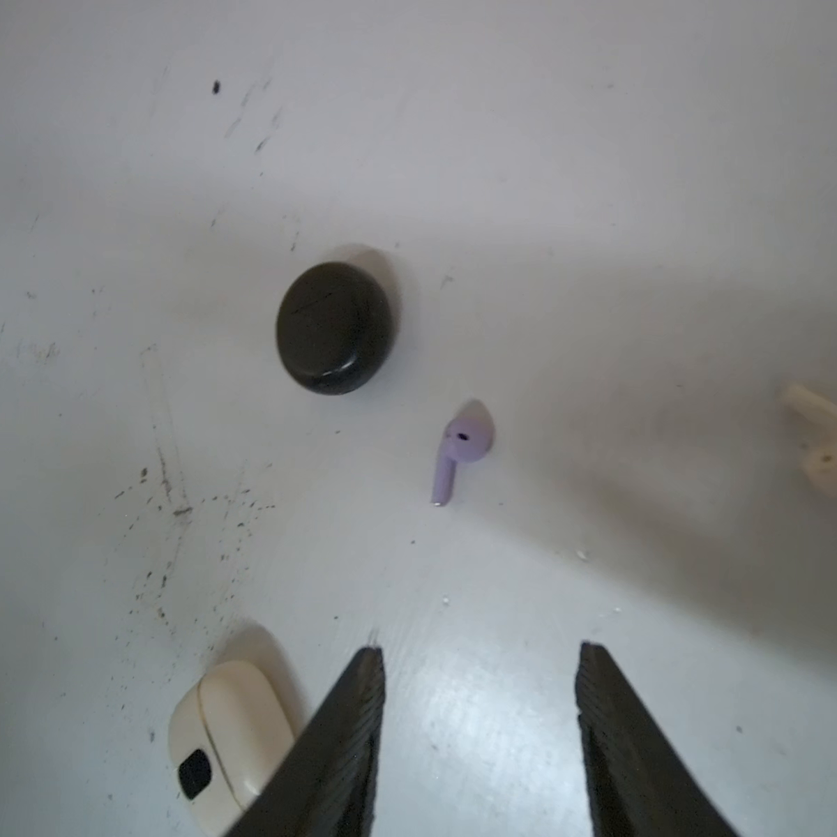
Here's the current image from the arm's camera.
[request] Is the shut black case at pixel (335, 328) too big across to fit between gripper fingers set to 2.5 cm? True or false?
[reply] True.
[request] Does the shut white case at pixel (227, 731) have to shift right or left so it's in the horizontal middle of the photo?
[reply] Right.
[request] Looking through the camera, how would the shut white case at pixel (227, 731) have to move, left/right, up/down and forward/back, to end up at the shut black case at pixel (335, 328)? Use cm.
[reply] Right by 3.7 cm / up by 13.7 cm / forward by 0.8 cm.
